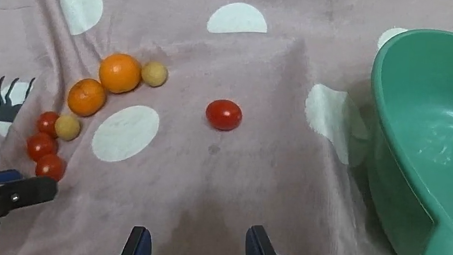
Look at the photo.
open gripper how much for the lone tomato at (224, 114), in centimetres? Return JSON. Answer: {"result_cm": 2.9}
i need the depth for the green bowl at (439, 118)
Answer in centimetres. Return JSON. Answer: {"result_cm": 18.5}
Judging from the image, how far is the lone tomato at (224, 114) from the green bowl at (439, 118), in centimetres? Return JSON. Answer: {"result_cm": 18.9}
